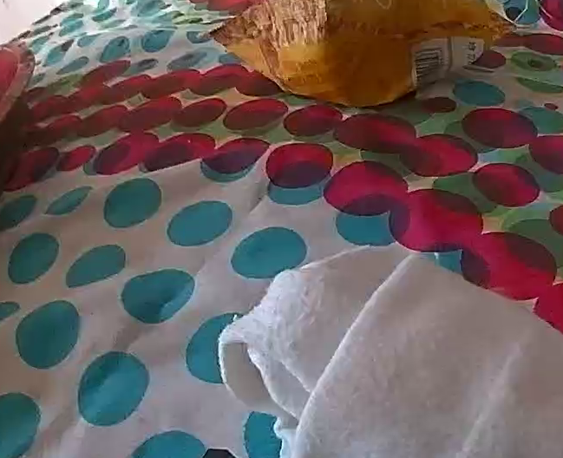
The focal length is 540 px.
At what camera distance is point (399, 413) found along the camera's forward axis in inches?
3.27

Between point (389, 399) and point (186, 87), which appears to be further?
point (186, 87)

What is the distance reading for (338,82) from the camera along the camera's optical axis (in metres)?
0.219

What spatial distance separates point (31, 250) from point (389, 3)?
178mm

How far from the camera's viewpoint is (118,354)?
0.510ft

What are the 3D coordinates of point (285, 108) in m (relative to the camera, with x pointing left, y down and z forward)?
(-0.001, -0.056, 0.246)

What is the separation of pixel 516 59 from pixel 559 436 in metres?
0.237

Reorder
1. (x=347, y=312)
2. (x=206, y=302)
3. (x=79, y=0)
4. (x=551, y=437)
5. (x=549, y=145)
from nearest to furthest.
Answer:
(x=551, y=437) → (x=347, y=312) → (x=206, y=302) → (x=549, y=145) → (x=79, y=0)

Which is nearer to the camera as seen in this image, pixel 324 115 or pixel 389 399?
pixel 389 399

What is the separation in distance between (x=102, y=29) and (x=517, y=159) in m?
0.345

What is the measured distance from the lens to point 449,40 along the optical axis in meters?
0.219

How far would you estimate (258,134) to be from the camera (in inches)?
9.13

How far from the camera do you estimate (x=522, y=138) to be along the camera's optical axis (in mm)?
203

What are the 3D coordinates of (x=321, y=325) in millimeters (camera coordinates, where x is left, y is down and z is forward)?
(-7, 18, 100)

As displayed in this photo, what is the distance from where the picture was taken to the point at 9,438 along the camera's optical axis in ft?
0.460

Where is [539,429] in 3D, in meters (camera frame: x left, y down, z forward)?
(-0.041, 0.032, 0.075)

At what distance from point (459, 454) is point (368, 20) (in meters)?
0.172

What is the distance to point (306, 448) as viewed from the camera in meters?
0.087

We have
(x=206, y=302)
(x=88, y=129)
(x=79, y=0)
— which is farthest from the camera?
(x=79, y=0)

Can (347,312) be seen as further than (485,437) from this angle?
Yes

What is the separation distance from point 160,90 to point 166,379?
0.188 m

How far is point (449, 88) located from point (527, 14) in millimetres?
105

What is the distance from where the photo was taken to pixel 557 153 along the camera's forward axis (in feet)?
0.631
